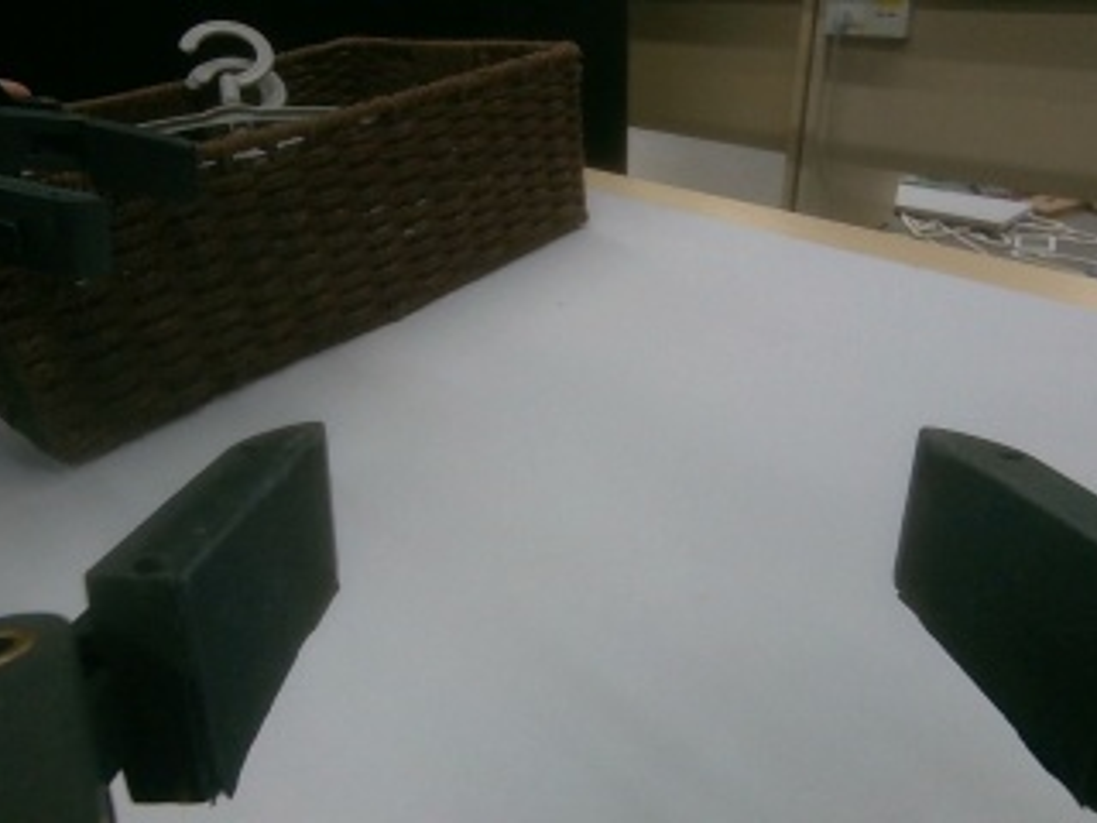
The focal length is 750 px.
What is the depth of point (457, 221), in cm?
46.0
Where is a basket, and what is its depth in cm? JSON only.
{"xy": [368, 204], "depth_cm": 41.0}
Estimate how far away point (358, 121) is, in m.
0.390
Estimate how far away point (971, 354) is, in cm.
36.9
